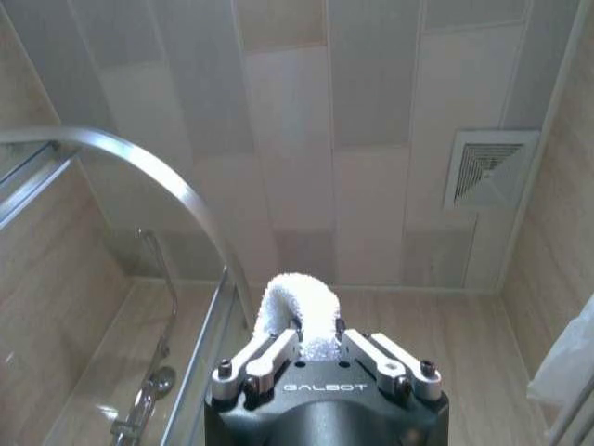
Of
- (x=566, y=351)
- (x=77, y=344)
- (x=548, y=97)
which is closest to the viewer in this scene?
(x=566, y=351)

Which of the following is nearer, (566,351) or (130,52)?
(566,351)

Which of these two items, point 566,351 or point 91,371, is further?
point 91,371

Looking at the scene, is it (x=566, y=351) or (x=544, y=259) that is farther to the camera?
(x=544, y=259)

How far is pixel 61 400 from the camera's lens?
4.410 ft

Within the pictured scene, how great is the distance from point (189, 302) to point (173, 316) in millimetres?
99

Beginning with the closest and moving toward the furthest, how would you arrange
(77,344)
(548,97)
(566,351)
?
(566,351), (548,97), (77,344)

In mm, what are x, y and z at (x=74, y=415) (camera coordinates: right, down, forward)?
(-993, 627, 1322)

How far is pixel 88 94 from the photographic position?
50.57 inches

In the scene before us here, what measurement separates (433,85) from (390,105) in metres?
0.15

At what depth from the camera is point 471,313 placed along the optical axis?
4.661ft

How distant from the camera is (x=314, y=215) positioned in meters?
1.41

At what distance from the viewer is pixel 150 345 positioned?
151.3cm

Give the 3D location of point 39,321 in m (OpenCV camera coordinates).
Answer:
(-1.097, 0.301, 1.266)

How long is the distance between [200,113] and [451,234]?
1.16 metres

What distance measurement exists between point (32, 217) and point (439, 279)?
182.0cm

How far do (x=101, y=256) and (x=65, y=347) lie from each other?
14.30 inches

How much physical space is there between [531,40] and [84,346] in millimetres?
2062

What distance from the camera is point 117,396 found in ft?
4.46

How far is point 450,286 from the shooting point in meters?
1.49

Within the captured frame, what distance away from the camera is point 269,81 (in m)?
1.15

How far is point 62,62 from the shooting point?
4.054 ft

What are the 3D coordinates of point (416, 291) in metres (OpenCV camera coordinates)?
(0.589, 0.248, 1.533)
